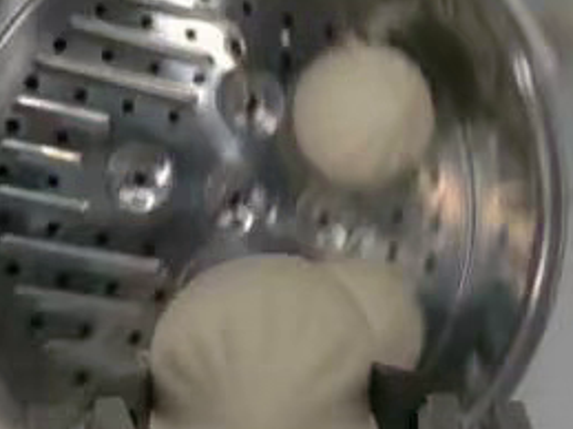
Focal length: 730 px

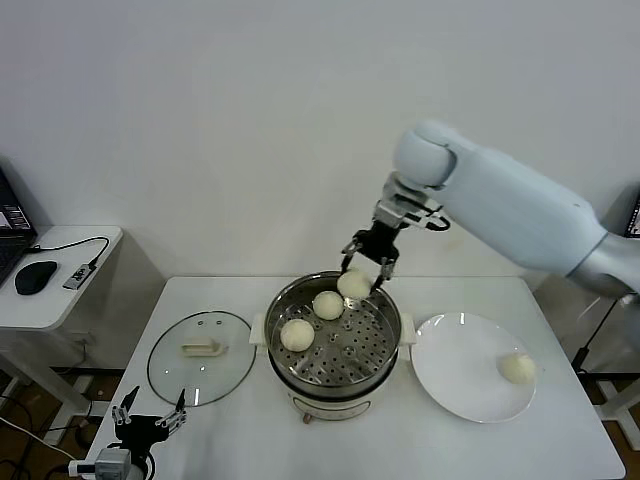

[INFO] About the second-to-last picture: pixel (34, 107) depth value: 36 cm
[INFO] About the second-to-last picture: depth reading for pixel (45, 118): 36 cm
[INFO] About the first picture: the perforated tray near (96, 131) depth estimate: 36 cm
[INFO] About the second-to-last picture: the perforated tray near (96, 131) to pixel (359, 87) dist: 13 cm
